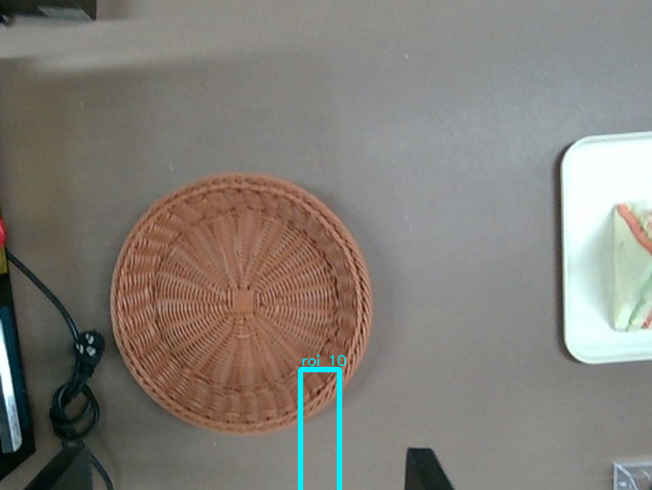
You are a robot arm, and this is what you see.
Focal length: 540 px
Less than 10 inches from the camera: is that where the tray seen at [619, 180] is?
no
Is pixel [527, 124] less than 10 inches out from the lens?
no
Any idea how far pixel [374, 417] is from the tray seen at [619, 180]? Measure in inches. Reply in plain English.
A straight line from pixel [374, 417] to the tray seen at [619, 180] would be 15.8 inches long.
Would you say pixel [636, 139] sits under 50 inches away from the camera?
yes
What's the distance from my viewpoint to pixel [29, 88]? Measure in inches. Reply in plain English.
As far as I can tell, pixel [29, 88] is 24.4 inches from the camera.
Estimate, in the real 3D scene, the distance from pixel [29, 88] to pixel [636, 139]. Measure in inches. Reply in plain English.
From pixel [29, 88] to pixel [636, 139] it is 27.9 inches.
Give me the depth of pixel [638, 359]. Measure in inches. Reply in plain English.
Pixel [638, 359] is at a depth of 25.9 inches.
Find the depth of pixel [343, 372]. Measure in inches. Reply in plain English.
Pixel [343, 372] is at a depth of 23.3 inches.
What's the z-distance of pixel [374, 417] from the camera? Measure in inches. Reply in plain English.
Seen from the camera, pixel [374, 417] lies at a depth of 25.6 inches.
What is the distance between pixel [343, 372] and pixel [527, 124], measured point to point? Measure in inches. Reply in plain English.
The Euclidean distance from pixel [343, 372] to pixel [527, 124] measures 14.0 inches.
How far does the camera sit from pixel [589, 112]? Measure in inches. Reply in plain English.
As far as I can tell, pixel [589, 112] is 25.3 inches from the camera.
